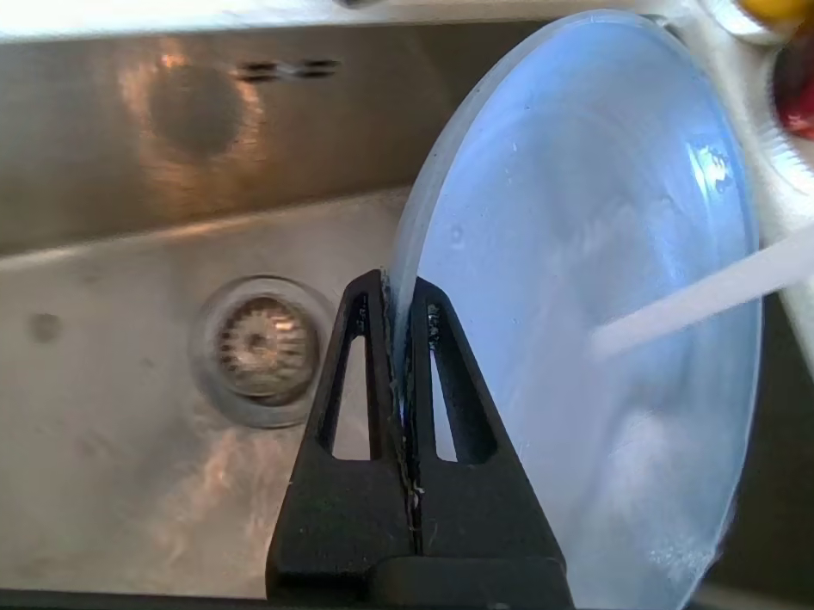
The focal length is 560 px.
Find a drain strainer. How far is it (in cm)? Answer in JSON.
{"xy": [265, 321], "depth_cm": 42.7}
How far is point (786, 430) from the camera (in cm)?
33.8
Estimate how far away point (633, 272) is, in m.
0.207
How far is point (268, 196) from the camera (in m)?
0.404
